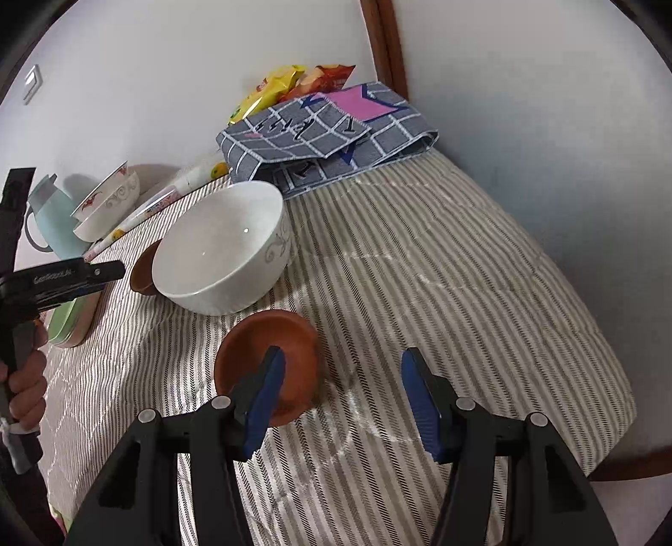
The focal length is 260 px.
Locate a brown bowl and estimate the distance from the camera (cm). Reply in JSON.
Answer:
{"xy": [142, 273], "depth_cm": 24.4}

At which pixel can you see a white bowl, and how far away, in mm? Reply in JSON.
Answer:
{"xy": [223, 256], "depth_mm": 227}

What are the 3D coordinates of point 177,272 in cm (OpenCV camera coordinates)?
(-13.3, -0.2, 19.1)

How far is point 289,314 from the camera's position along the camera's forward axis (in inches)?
6.19

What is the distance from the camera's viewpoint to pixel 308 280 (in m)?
0.209

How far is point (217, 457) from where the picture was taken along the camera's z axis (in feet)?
0.157

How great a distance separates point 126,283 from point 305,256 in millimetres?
271

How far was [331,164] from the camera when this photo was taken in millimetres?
301

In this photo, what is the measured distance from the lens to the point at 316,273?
21.3 centimetres

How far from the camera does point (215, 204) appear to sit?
0.224 m

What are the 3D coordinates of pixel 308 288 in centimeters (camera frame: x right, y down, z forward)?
(-2.2, 1.2, 20.5)

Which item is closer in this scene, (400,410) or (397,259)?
(400,410)

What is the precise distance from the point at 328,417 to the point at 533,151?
0.381 metres

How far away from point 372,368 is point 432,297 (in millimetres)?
66

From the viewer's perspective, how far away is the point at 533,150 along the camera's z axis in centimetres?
24.5

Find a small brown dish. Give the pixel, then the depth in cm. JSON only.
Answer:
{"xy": [301, 358], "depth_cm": 14.9}

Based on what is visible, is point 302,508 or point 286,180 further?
point 286,180

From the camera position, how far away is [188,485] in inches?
4.66

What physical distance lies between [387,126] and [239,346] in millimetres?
303

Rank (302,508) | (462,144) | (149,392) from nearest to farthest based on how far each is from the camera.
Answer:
(302,508)
(149,392)
(462,144)
